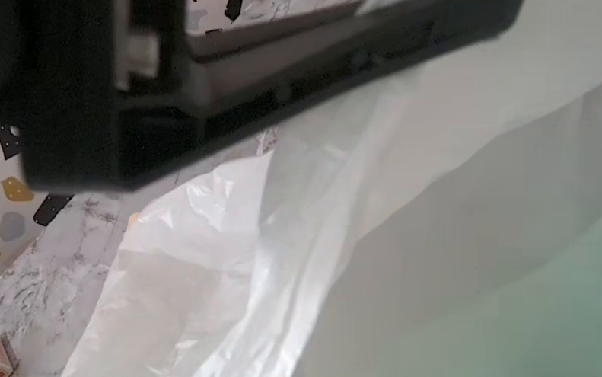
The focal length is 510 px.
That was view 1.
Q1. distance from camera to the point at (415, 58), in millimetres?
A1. 98

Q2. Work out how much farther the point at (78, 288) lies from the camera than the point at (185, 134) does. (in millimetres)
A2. 410

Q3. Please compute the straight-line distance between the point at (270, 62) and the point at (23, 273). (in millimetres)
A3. 564

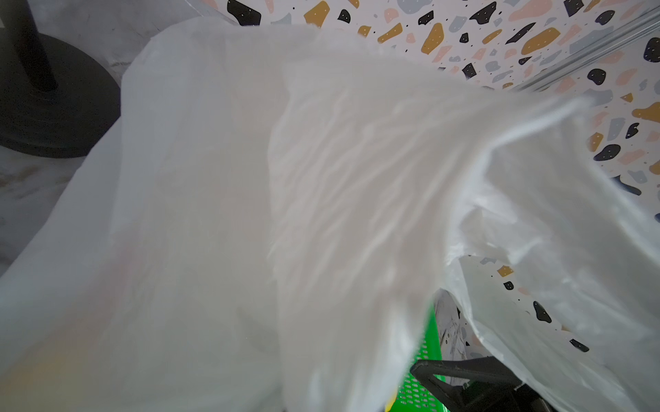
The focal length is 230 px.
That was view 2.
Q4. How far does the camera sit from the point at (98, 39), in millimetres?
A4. 265

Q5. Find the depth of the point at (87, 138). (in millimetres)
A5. 229

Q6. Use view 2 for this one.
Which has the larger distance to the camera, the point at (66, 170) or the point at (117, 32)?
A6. point at (117, 32)

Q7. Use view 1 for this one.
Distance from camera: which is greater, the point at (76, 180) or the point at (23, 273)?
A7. point at (23, 273)

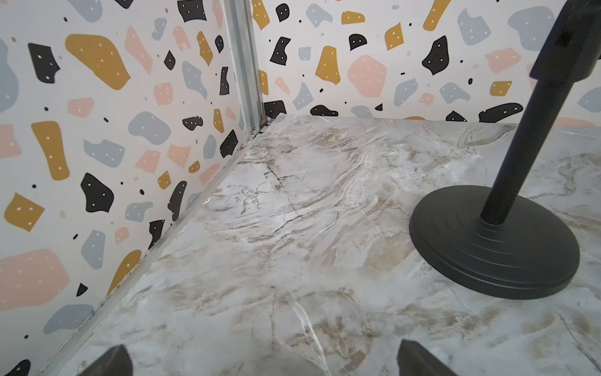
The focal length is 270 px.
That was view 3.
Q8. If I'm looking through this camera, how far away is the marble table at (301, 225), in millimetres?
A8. 282

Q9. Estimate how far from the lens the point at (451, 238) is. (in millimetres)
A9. 241

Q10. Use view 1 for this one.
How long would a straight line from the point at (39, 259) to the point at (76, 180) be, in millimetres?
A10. 551

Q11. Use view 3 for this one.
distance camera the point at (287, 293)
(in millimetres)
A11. 221

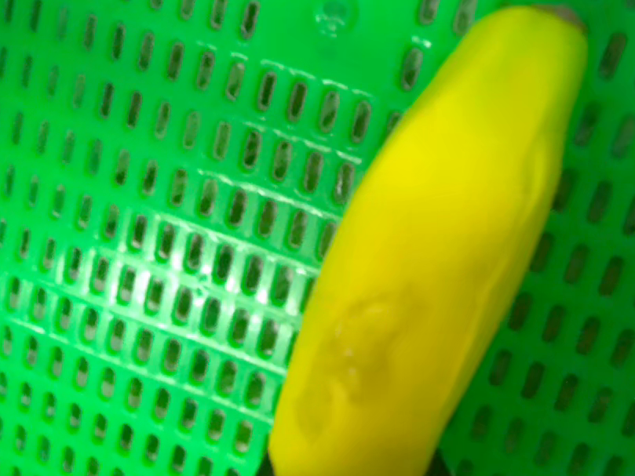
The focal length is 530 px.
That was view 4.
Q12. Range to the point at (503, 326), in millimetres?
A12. 128

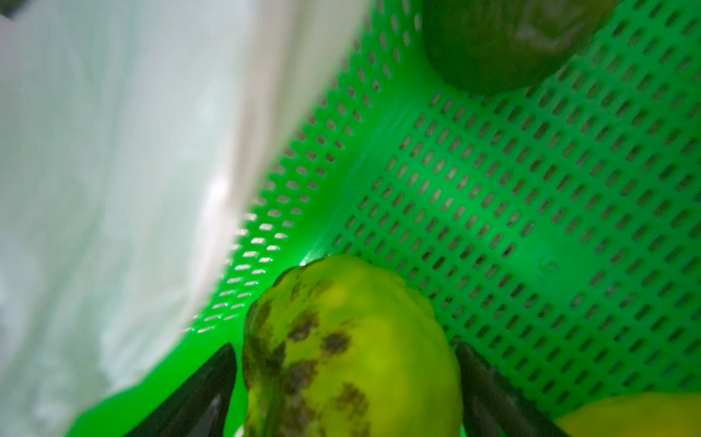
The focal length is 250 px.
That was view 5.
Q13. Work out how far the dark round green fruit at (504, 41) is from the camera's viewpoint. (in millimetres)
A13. 80

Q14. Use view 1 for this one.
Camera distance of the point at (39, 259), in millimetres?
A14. 545

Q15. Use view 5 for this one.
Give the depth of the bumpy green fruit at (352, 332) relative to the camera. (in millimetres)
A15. 68

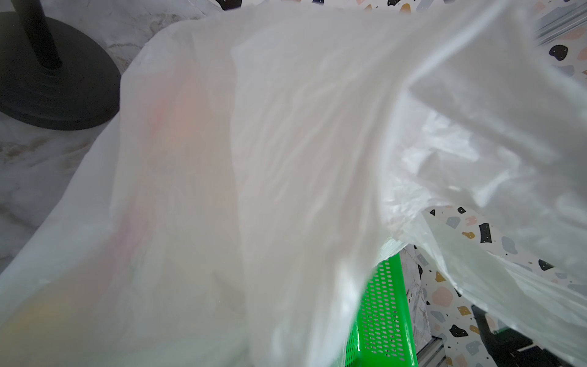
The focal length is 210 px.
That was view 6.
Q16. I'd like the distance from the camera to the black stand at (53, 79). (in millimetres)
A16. 211

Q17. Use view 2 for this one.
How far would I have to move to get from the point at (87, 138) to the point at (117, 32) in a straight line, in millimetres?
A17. 143

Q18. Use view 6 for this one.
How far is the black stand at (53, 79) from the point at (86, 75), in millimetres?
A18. 28

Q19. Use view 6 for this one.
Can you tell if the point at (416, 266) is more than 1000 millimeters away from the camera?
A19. No

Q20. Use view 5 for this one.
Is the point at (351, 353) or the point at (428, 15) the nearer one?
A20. point at (351, 353)

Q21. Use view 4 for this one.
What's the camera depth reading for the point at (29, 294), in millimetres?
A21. 155

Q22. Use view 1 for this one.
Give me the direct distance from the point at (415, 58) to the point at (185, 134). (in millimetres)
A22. 45

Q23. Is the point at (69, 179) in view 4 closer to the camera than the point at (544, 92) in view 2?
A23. Yes

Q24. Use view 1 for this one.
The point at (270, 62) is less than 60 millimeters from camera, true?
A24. No

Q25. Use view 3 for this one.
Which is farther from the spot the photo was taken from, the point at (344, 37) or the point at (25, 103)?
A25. point at (344, 37)

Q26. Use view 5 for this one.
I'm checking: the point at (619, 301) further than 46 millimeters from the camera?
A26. Yes

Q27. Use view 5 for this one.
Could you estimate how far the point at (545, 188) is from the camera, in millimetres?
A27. 106

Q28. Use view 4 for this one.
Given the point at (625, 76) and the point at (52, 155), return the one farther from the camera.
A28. point at (52, 155)

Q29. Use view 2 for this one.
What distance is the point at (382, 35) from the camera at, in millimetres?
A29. 473

